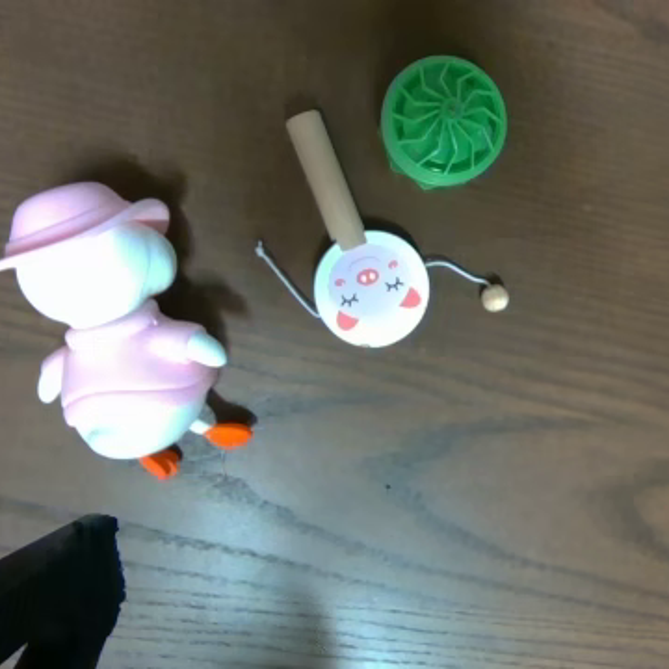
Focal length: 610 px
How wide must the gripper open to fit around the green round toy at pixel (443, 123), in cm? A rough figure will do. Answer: 5 cm
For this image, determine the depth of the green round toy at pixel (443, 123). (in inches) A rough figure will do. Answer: 9 in
